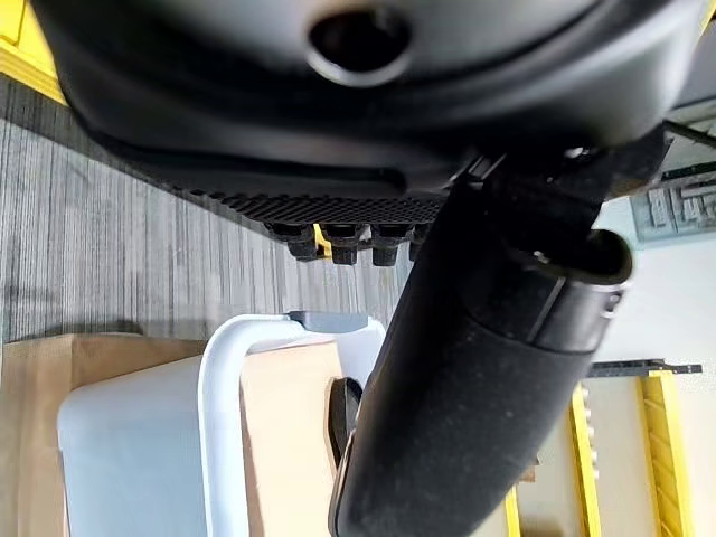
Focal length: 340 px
depth of the point at column 86, row 264 -> 60.8 centimetres
The point at column 62, row 137 to the point at column 460, row 53, how far? -> 82.8 centimetres
how far between the point at column 86, row 264 and the point at column 165, row 194 -> 25.2 centimetres
Is distance camera to the point at column 103, row 254 smaller than 200 centimetres? (Y/N) -> Y
farther from camera: the point at column 460, row 53 or the point at column 62, row 137? -> The point at column 62, row 137
Let me know how far beyond the point at column 106, row 271 the point at column 165, row 194 sits along the viewing direction. -> 15.1 centimetres
Find the depth of the point at column 125, row 140. -> 5.6 centimetres
